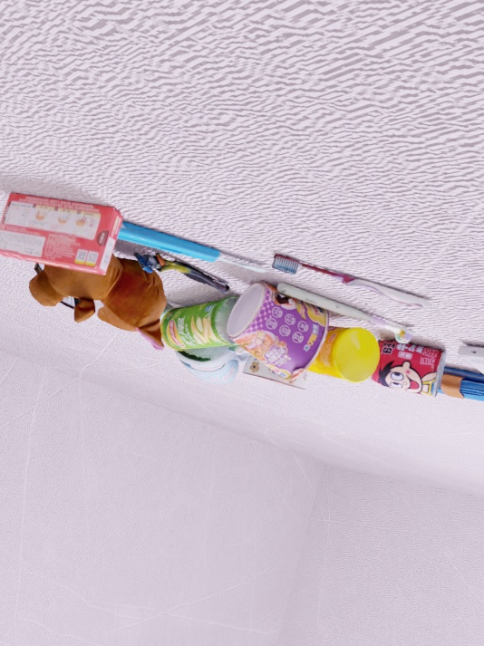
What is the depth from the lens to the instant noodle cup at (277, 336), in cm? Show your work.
Edges: (232, 307), (319, 350)
Physical size across the line of sight ≈ 12.5 cm
Apparent size = √((319 - 232)² + (350 - 307)²) = 97 px
Focal length ≈ 830 px
Depth = focal length × physical size / apparent size = 830 × 12.5 / 97 = 107.0 cm
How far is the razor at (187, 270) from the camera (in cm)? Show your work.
Edges: (135, 258), (228, 283)
Physical size across the line of sight ≈ 12.6 cm
Apparent size = √((228 - 135)² + (283 - 258)²) = 96 px
Depth = focal length × physical size / apparent size = 830 × 12.6 / 96 = 108.9 cm
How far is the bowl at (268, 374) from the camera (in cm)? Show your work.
Edges: (243, 363), (303, 380)
Physical size across the line of sight ≈ 10.8 cm
Apparent size = √((303 - 243)² + (380 - 363)²) = 62 px
Depth = focal length × physical size / apparent size = 830 × 10.8 / 62 = 144.6 cm
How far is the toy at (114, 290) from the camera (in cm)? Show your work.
Edges: (38, 270), (163, 310)
Physical size across the line of sight ≈ 17.2 cm
Apparent size = √((163 - 38)² + (310 - 270)²) = 131 px
Depth = focal length × physical size / apparent size = 830 × 17.2 / 131 = 109.0 cm
